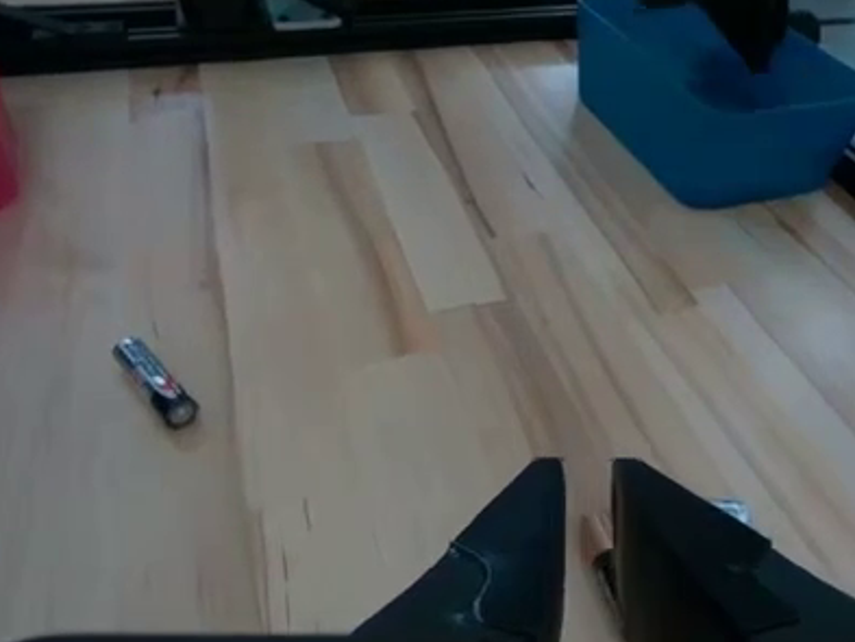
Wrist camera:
Input: Checking alignment with the black-and-silver battery at 135,357: does the arm go left or right?
1) right 2) left
Output: 2
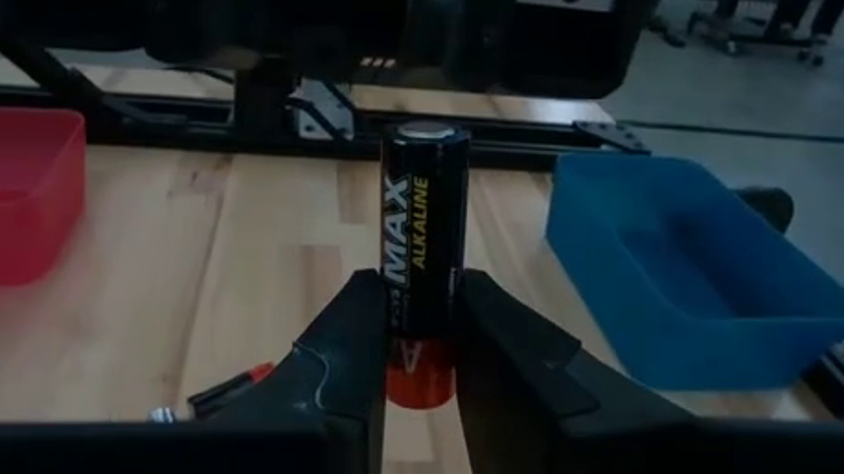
Input: Checking alignment with the blue tray at 705,298: does the arm go left or right?
1) right 2) left
Output: 1
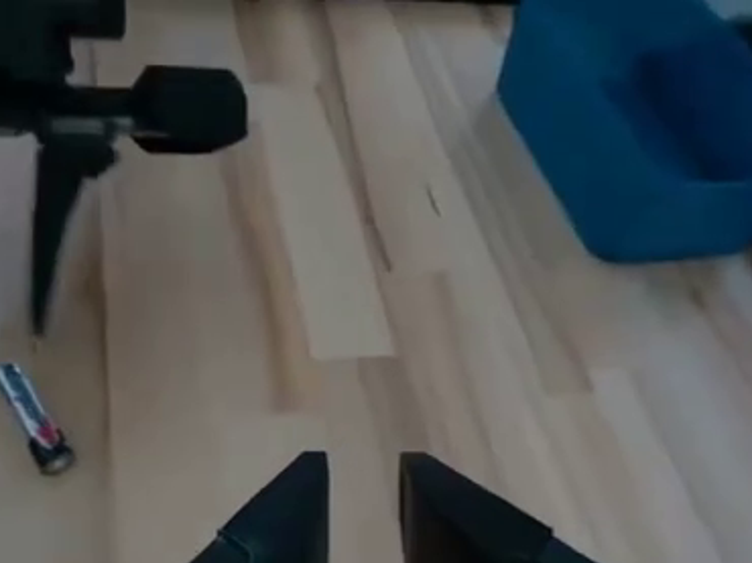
Input: Checking alignment with the battery at 45,440: does the arm go left or right?
1) right 2) left
Output: 2
